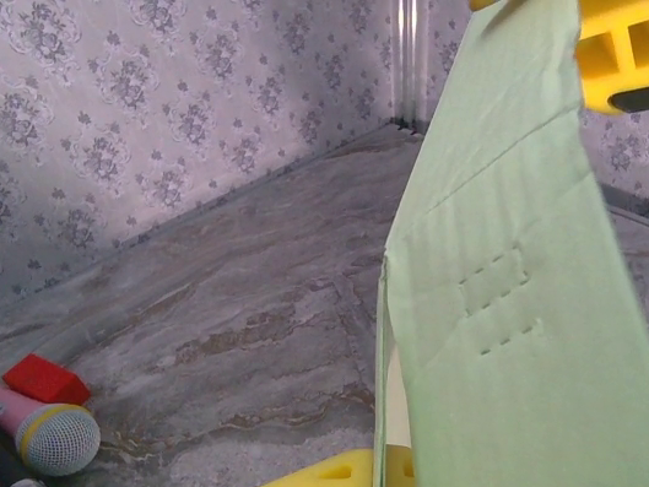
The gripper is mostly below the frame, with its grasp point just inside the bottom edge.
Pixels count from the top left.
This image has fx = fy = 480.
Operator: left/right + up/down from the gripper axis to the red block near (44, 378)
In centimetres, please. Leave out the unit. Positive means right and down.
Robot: (-27.3, 16.2)
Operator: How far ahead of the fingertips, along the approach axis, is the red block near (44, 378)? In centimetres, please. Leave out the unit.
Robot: 25.7
